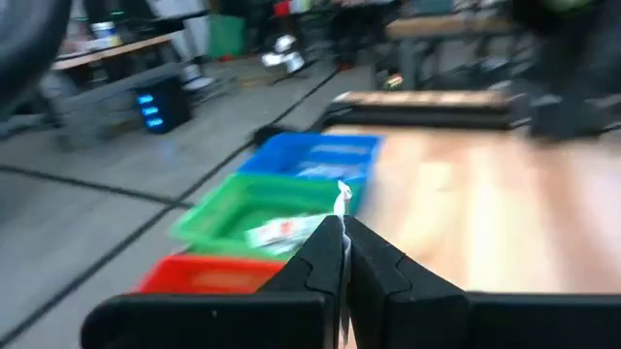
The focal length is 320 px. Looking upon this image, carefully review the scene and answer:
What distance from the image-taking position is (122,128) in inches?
143.44

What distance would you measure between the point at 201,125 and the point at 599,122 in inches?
131.84

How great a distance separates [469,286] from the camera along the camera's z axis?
26.3 centimetres

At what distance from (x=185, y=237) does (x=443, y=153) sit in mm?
359

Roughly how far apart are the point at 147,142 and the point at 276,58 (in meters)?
1.868

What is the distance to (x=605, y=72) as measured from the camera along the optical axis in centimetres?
38.1

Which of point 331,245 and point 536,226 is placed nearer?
point 331,245

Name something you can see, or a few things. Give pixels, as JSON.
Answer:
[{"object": "thin white packet", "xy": [342, 197]}]

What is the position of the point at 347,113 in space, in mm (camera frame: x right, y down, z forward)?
(67, -120, 595)

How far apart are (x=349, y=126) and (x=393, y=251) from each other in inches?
20.20

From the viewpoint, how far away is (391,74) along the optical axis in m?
2.174

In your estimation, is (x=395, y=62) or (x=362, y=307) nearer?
(x=362, y=307)

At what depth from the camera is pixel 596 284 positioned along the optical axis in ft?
0.809

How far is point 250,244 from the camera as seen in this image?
318mm

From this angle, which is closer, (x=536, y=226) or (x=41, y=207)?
(x=536, y=226)

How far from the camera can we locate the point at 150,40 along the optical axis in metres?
3.526

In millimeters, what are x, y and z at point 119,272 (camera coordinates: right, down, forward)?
(-982, 488, 1589)

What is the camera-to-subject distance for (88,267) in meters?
1.665
